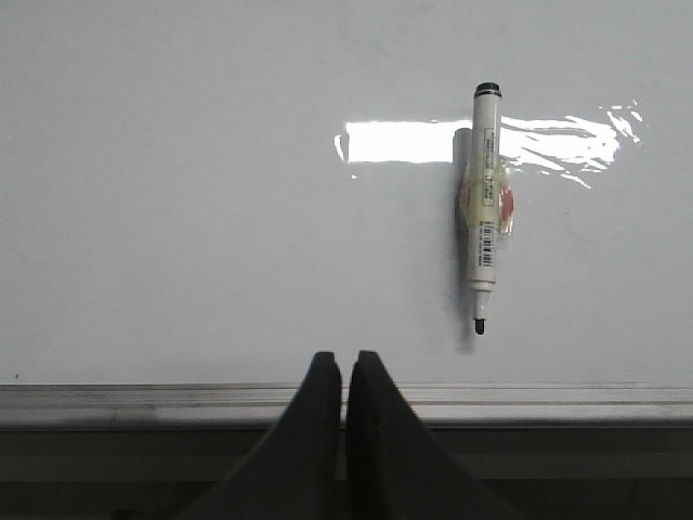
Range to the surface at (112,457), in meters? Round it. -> Maybe 0.27 meters.
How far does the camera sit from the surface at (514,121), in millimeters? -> Approximately 330 millimeters.
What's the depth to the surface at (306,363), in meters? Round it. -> Roughly 0.28 meters from the viewpoint.
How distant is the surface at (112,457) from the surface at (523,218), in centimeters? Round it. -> Estimated: 26 centimeters.
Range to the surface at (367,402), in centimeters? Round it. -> It's roughly 9 centimeters from the lens.
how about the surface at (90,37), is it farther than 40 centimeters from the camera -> nope
